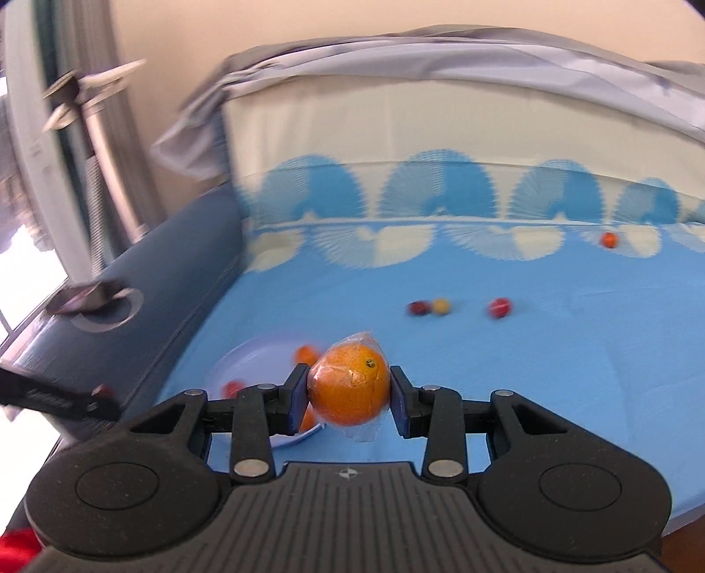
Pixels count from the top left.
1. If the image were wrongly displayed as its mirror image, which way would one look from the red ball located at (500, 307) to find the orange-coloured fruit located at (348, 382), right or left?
Right
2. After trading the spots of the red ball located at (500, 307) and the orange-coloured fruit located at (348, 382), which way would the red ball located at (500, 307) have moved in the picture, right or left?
Left
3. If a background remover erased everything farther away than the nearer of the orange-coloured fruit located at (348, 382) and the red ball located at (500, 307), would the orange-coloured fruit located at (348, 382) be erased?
No
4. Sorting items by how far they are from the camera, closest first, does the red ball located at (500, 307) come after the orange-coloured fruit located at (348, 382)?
Yes
